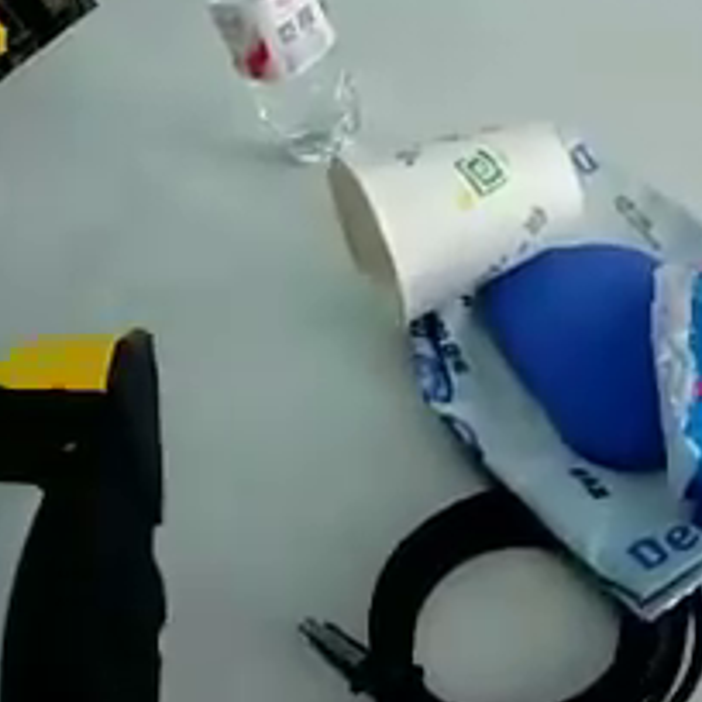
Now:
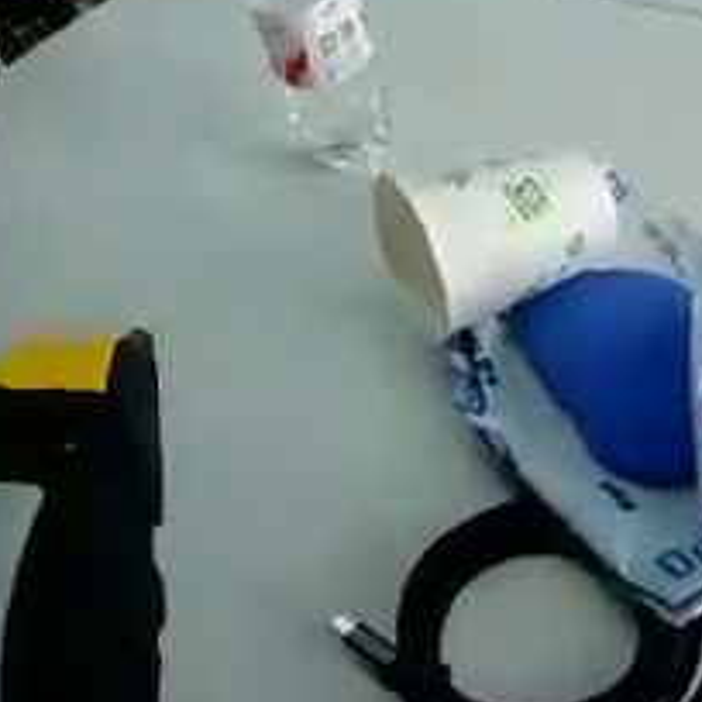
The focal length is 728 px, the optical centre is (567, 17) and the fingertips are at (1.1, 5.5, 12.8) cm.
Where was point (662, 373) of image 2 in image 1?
[629, 350]
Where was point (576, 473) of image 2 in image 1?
[546, 460]
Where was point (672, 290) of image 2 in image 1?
[641, 263]
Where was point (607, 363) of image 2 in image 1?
[575, 342]
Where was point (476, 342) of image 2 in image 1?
[442, 327]
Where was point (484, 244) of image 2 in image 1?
[438, 223]
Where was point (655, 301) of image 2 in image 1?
[624, 275]
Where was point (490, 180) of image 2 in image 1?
[441, 155]
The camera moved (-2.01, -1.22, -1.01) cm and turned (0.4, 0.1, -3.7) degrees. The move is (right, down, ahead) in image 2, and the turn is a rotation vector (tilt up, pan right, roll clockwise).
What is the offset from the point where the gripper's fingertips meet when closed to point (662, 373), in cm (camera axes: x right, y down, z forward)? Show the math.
In image 1: (629, 350)
Lens distortion: too large to triangulate
Depth ~ 25.1 cm
Right of the camera ~ 3.6 cm
Down from the camera ~ 13.5 cm
From the fingertips = (right, down, depth) - fingertips = (3.6, 13.5, 25.1) - (1.1, 5.5, 12.8) = (2.5, 8.0, 12.3) cm
Is that point where the fingertips would close? no
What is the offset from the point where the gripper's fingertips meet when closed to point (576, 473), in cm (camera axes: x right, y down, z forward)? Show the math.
In image 1: (546, 460)
Lens distortion: too large to triangulate
Depth ~ 22.0 cm
Right of the camera ~ 0.3 cm
Down from the camera ~ 16.1 cm
From the fingertips = (right, down, depth) - fingertips = (0.3, 16.1, 22.0) - (1.1, 5.5, 12.8) = (-0.8, 10.6, 9.2) cm
Is that point where the fingertips would close? no
